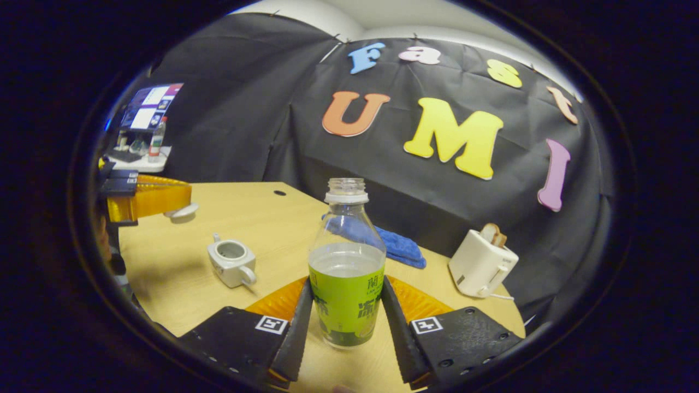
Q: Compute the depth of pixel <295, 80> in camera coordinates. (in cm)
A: 91.6 centimeters.
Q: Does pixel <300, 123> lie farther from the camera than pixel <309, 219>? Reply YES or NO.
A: YES.
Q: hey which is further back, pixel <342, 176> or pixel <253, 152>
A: Pixel <253, 152>.
